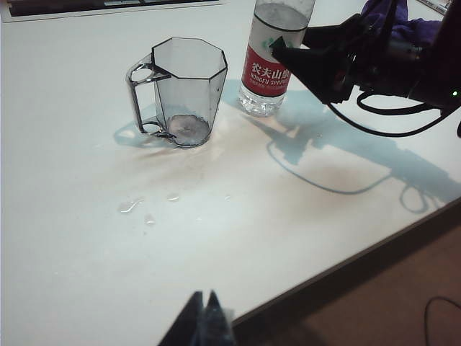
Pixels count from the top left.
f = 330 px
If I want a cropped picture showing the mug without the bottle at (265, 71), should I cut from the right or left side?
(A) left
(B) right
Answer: (B) right
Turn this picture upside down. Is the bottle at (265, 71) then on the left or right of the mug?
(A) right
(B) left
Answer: (B) left
